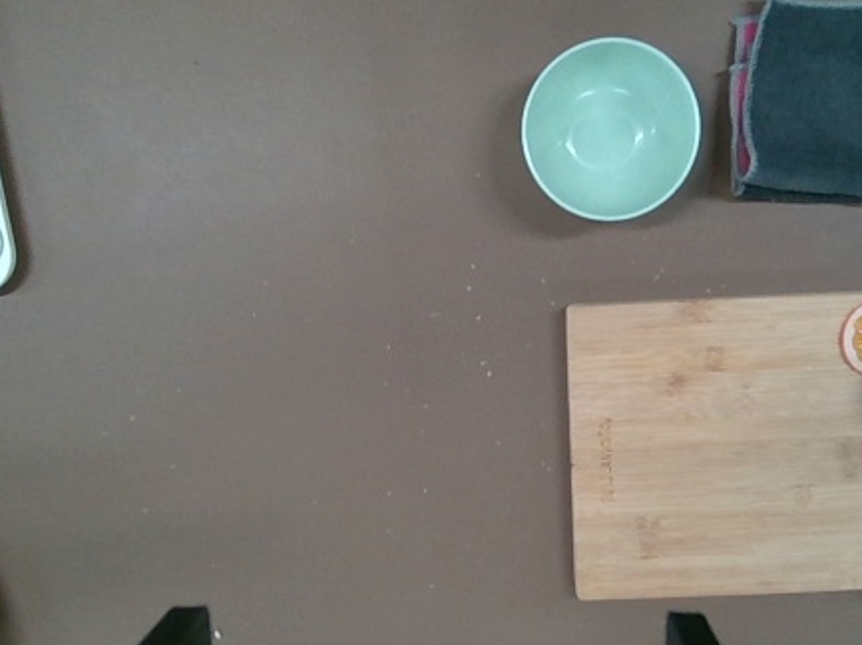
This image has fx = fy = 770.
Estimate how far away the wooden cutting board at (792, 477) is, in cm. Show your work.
Real span ≈ 23.6 cm
Endpoints: (785, 297), (797, 592)
Apparent span = √((797 - 785)² + (592 - 297)²) = 295 px
Distance from the camera = focal length · real span / apparent span = 770 · 23.6 / 295 = 61.6 cm
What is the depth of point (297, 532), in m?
0.63
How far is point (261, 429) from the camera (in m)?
0.61
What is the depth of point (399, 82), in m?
0.56
